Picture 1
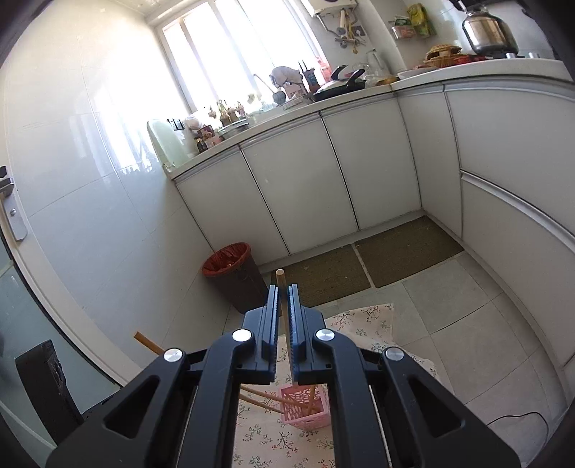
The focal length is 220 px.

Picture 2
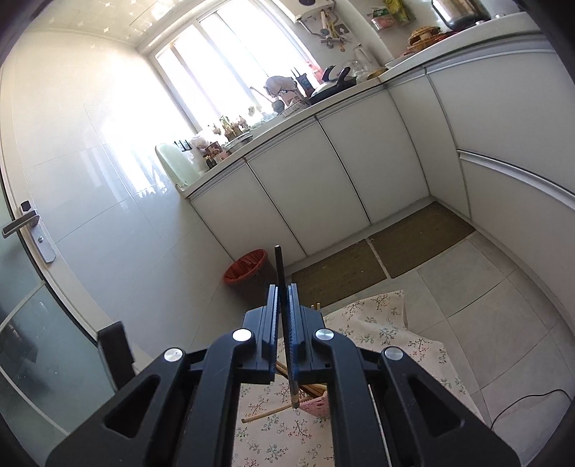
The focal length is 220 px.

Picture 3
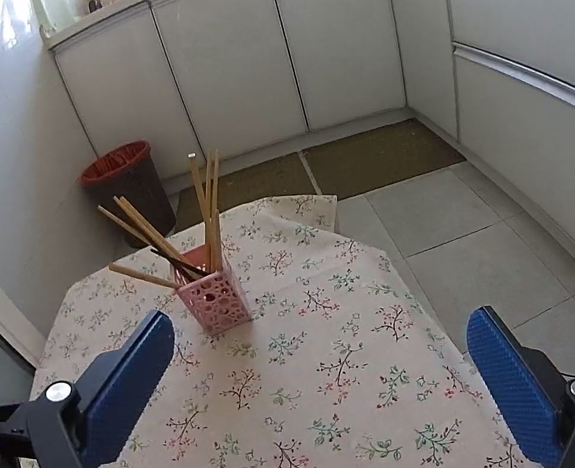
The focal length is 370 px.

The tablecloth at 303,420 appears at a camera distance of 36.2 cm.
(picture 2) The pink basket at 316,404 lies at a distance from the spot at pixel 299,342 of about 33.8 cm.
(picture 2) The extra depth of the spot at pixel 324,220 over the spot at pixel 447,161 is 47.1 cm.
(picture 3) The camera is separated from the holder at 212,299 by 45.9 cm.
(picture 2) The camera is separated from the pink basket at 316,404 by 29.9 cm.
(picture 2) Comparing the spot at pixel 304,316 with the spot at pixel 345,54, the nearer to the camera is the spot at pixel 304,316.
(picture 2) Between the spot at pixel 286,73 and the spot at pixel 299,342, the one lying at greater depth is the spot at pixel 286,73.
